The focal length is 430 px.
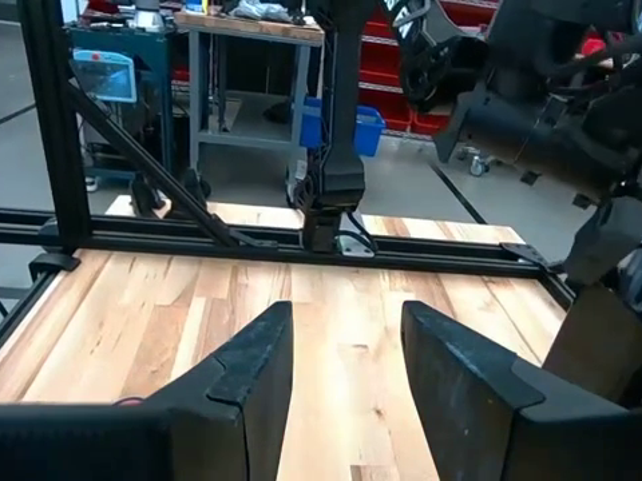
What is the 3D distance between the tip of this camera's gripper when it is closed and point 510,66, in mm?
273

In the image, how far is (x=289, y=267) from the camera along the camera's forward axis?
2.138 feet

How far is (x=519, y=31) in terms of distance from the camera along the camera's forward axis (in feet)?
0.964

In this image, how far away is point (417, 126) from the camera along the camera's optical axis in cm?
357.2

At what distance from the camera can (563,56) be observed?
0.960 ft

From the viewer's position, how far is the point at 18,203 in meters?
2.218

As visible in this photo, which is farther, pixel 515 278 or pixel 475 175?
pixel 475 175

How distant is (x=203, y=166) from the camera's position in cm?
283.4

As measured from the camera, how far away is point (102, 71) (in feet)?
7.000

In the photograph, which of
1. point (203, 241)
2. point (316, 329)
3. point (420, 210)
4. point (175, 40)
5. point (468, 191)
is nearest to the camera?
point (316, 329)

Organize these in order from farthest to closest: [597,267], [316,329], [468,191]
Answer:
[468,191]
[316,329]
[597,267]

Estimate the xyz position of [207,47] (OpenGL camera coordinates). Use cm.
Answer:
(-61.8, 105.4, -233.1)

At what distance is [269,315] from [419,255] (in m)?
0.640

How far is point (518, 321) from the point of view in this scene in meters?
0.614

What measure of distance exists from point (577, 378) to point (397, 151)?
3606 millimetres

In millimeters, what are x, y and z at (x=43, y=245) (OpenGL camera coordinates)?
(-399, -7, -603)

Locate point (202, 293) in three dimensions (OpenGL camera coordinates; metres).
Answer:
(-0.158, -0.070, -0.570)

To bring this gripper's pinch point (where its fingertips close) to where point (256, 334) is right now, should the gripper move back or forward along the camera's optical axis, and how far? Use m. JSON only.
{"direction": "back", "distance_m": 0.027}

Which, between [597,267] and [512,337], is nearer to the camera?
[597,267]

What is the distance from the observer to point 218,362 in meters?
0.070

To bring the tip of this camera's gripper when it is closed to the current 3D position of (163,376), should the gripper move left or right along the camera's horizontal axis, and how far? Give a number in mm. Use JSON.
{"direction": "left", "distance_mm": 171}

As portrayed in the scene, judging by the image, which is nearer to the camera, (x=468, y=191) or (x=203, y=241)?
(x=203, y=241)

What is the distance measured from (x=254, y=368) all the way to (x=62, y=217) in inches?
24.84

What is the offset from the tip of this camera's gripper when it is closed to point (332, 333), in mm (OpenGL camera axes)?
(7, -96, -428)

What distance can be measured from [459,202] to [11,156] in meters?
3.009

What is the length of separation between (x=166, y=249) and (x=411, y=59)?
0.437 metres

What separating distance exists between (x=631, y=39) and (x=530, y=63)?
0.056 meters
